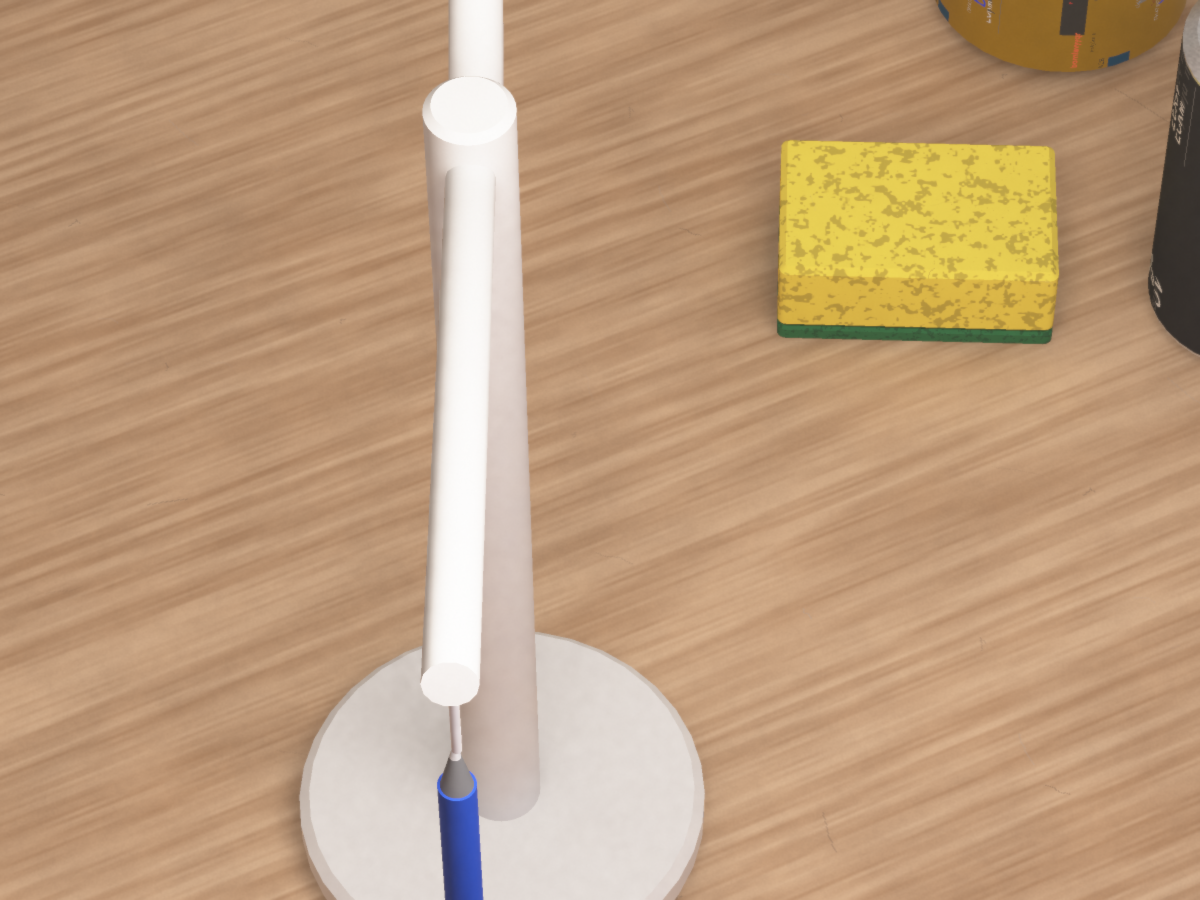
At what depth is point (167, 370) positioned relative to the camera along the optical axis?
137.1 centimetres

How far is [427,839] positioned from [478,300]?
0.986 ft

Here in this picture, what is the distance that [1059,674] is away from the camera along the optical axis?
129.6 cm

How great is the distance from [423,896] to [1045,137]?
0.362 m

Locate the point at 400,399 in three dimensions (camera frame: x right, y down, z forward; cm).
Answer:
(-6.3, -1.6, 136.3)

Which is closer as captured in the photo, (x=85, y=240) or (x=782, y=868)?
(x=782, y=868)

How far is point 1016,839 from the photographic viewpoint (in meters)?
1.260

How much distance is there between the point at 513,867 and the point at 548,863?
0.010m

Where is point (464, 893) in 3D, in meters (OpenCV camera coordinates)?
(-0.030, 0.098, 0.956)

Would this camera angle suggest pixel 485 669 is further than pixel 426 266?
No

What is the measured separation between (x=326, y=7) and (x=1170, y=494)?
0.342 meters

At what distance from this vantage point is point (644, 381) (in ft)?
4.484

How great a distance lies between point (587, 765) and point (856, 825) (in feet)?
0.265

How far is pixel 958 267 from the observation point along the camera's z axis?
135.0cm

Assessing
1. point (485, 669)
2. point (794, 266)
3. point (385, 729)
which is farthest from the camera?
point (794, 266)

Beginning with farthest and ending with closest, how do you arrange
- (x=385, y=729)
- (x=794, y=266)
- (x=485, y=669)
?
(x=794, y=266)
(x=385, y=729)
(x=485, y=669)

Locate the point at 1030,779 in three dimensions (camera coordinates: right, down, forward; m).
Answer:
(0.127, 0.097, 1.273)

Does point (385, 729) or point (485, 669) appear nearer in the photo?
point (485, 669)

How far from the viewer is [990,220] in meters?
1.362

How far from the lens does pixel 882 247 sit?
135.6cm

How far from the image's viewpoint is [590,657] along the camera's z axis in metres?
1.284

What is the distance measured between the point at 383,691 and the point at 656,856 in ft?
0.325

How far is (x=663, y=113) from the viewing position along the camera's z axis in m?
1.438
